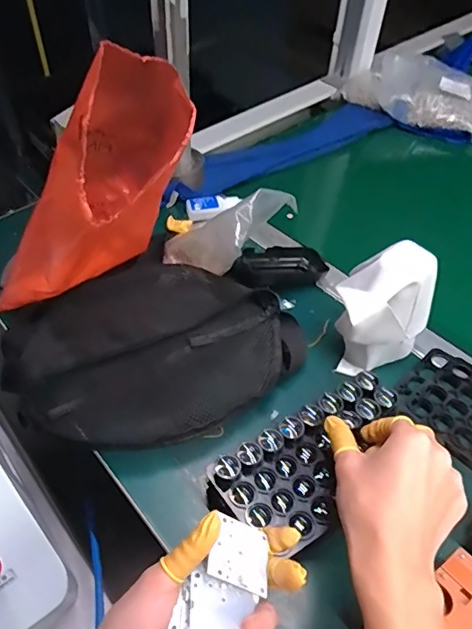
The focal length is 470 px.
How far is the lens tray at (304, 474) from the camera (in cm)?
41.9
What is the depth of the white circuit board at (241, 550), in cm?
31.8
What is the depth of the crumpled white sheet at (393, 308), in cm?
48.6
